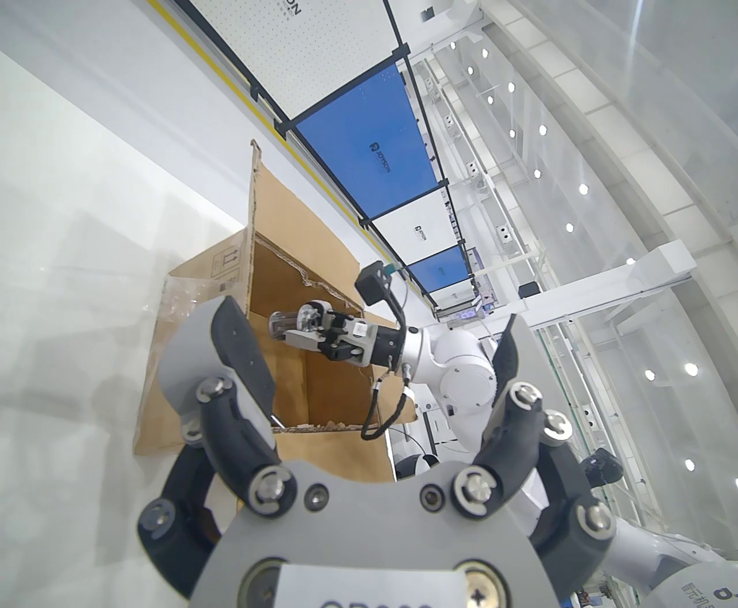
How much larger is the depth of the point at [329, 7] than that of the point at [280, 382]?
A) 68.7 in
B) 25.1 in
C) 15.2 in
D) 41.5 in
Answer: D)
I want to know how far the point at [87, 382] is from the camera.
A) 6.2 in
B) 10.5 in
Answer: B)
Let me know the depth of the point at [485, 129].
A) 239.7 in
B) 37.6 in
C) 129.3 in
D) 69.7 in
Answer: A)
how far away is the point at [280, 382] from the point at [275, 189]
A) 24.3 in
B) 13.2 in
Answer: B)
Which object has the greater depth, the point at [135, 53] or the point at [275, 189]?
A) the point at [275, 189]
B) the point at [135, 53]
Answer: B)
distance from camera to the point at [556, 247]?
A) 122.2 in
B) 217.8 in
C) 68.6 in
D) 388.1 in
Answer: B)
